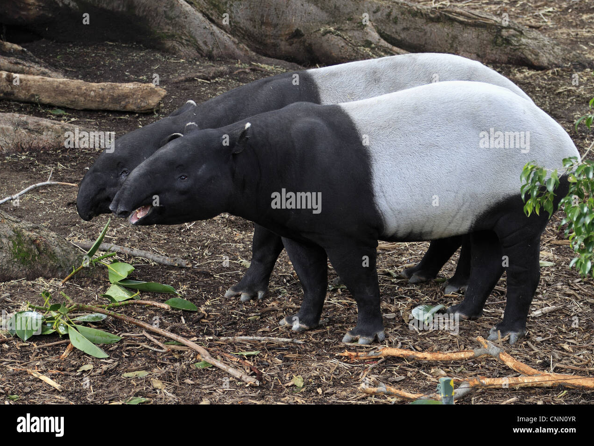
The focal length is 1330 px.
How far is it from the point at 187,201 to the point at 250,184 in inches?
26.2

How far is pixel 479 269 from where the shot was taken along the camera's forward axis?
11751 millimetres

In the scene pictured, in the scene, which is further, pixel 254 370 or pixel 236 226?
pixel 236 226

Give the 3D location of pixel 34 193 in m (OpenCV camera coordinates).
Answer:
(-3.06, -0.34, 15.46)

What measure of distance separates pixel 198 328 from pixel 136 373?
1727mm

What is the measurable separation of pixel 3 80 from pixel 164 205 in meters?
10.1

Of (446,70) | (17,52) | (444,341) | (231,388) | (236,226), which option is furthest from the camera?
(17,52)

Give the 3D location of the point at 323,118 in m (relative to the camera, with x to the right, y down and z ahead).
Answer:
(0.21, -0.83, 10.55)

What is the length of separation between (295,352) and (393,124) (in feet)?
6.44

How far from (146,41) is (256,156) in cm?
1422

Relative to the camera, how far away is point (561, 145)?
1031 cm

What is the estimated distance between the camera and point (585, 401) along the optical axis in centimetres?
877

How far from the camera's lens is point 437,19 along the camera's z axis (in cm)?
2530

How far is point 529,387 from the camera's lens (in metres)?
9.19

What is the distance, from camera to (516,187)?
32.9ft

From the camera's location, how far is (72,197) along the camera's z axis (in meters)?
15.5

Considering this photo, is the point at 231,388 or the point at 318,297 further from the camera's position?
the point at 318,297

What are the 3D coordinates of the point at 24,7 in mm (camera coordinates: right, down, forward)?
(-4655, -3680, 22701)

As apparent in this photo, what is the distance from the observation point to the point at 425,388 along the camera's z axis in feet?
30.8

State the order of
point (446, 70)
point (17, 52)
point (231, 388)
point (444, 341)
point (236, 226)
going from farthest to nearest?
point (17, 52) → point (236, 226) → point (446, 70) → point (444, 341) → point (231, 388)

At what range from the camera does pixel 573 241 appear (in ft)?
25.6

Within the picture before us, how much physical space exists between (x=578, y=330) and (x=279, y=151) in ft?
10.3

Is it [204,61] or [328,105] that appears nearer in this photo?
[328,105]
